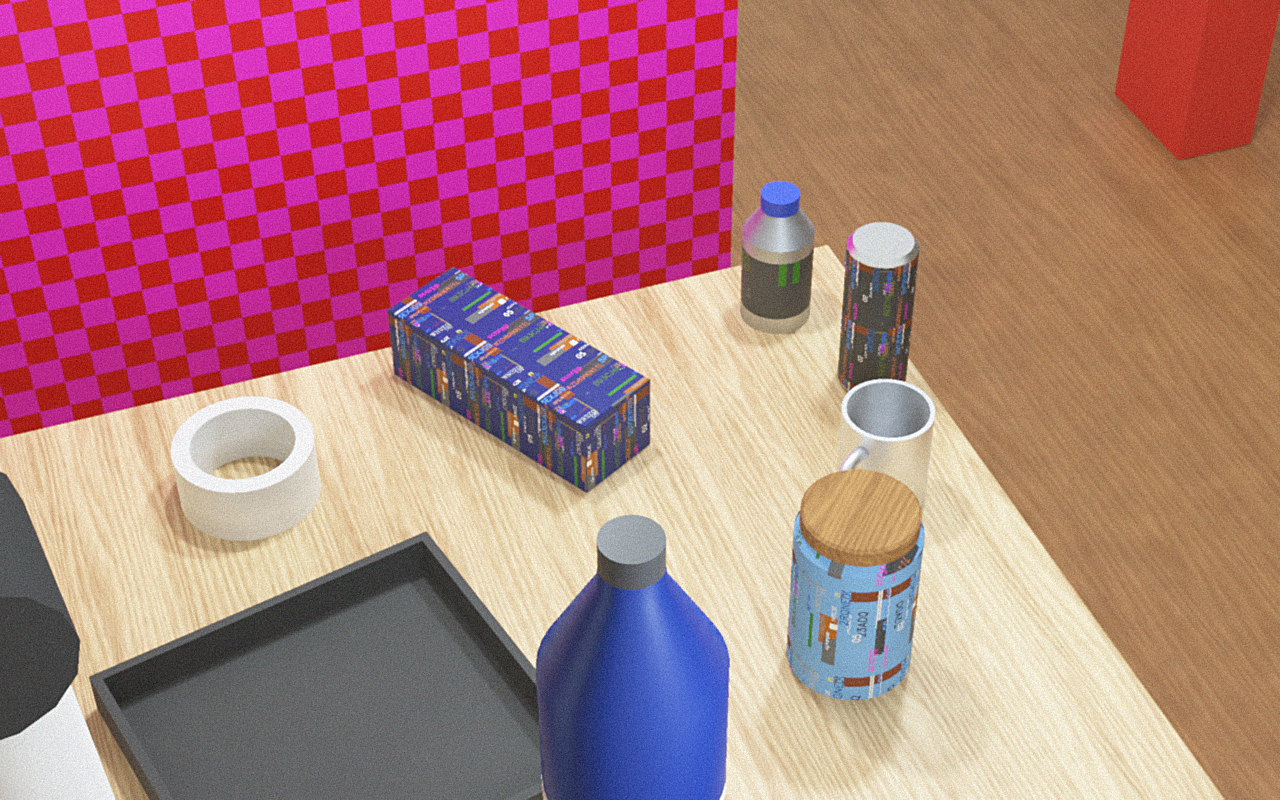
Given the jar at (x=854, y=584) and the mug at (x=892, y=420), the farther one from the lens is the mug.
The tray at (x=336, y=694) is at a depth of 4.7 ft.
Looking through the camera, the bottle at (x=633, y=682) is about 3.1 ft away.
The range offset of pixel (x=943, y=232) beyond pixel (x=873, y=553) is 5.0 ft.
